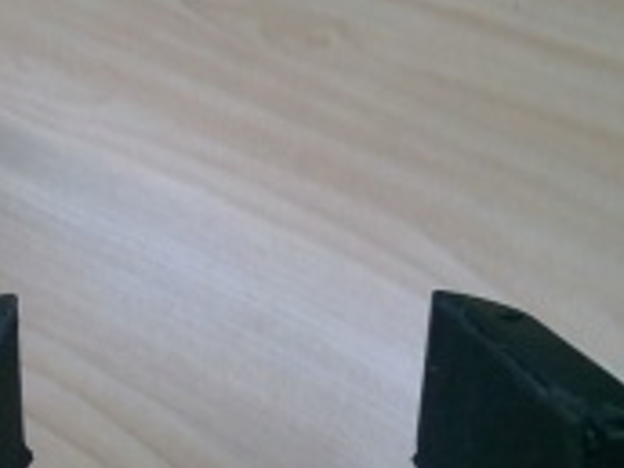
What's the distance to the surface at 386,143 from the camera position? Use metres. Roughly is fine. 0.29 metres
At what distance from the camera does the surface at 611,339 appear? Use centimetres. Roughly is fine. 25 centimetres
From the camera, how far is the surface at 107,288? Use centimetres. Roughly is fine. 26 centimetres
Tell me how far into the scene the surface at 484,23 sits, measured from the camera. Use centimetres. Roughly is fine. 33 centimetres
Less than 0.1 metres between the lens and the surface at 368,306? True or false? false
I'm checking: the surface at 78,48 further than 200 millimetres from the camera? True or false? true
